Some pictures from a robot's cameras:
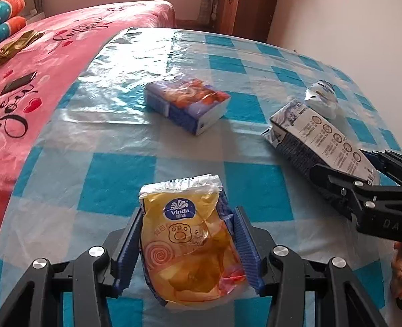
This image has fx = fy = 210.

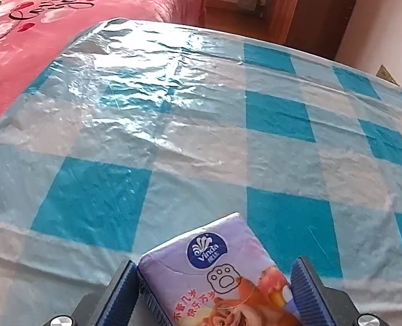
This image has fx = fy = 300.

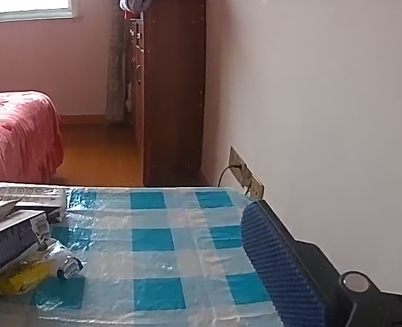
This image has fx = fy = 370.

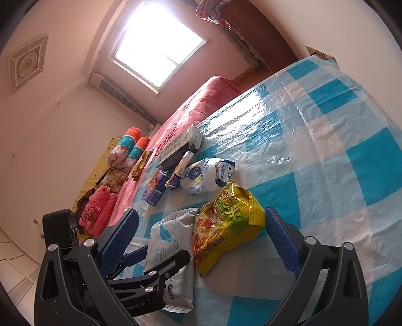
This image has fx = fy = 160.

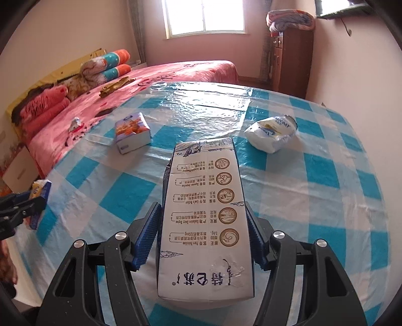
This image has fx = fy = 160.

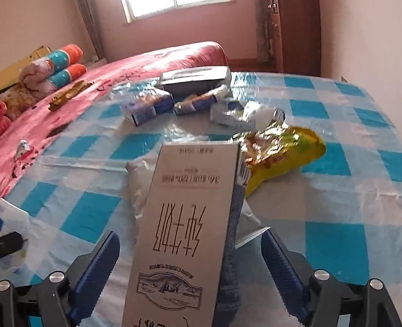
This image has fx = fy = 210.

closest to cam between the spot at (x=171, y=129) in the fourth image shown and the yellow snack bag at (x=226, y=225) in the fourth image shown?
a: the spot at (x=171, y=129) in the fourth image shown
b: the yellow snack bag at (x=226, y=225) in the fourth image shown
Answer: b
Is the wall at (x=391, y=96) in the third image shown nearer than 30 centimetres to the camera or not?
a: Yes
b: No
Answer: b
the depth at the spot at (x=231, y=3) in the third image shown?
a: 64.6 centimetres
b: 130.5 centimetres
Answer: b
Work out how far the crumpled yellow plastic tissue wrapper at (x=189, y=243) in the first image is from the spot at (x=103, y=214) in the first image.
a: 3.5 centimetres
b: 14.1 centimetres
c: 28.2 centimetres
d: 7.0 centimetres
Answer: d
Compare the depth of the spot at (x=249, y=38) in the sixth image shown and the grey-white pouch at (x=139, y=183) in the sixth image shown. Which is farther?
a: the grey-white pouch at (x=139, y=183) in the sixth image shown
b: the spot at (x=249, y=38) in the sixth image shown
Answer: b
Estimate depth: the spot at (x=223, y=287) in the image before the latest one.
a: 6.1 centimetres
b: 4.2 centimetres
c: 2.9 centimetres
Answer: a
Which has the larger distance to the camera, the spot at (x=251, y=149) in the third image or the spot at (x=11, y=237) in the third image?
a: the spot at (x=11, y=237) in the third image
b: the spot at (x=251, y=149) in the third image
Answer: b
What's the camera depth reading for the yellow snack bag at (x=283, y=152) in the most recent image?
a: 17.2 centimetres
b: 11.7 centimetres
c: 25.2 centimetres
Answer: a
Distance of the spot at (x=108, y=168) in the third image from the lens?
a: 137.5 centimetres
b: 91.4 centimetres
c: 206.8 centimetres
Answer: c
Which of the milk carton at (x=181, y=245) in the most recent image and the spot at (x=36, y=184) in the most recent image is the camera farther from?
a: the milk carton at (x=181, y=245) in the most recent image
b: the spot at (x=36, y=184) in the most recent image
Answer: b
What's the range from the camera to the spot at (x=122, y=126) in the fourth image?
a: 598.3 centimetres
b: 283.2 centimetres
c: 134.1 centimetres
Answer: b
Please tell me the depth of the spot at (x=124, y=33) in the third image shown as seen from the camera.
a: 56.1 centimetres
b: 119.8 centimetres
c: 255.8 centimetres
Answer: c
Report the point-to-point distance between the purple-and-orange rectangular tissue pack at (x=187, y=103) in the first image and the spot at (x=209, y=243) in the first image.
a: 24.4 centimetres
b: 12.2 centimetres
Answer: b
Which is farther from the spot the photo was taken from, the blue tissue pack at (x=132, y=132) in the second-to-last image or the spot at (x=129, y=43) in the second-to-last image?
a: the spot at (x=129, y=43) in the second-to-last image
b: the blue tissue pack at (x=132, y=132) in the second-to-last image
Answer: a
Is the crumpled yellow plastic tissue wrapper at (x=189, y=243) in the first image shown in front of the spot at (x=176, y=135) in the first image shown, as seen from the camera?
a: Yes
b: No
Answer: a
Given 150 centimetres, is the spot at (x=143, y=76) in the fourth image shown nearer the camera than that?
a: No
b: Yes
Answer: a
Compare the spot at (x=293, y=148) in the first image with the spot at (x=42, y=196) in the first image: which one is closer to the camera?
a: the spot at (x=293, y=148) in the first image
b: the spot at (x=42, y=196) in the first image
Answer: b
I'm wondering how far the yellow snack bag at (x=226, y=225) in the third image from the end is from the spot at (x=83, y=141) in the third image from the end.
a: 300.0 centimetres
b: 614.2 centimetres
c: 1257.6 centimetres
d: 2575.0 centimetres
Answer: a
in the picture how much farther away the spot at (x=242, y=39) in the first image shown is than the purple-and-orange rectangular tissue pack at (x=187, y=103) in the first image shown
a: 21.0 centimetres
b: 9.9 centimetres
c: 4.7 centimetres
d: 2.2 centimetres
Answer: a
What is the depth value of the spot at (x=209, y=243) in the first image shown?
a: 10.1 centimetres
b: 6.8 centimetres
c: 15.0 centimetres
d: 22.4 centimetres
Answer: a
